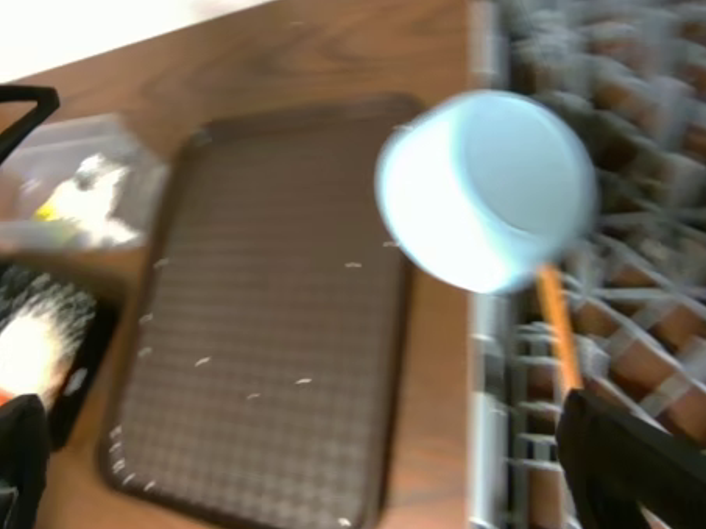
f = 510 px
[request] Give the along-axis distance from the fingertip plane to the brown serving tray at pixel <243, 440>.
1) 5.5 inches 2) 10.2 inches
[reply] 2)
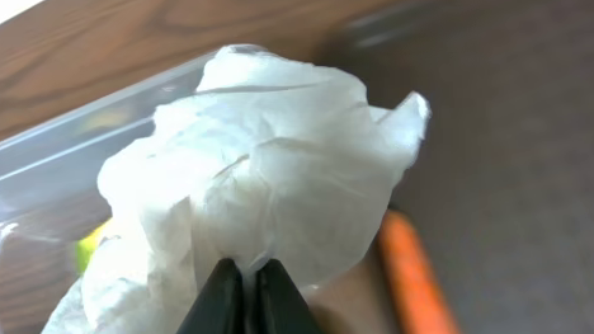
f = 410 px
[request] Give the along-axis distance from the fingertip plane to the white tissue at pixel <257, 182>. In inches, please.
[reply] 0.3 inches.
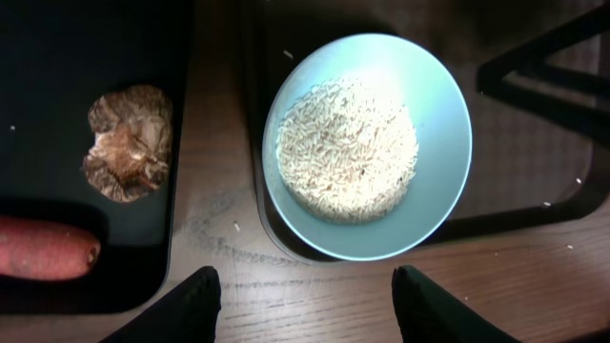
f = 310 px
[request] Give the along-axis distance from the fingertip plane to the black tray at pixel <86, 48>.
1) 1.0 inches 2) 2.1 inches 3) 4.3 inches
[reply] 3)
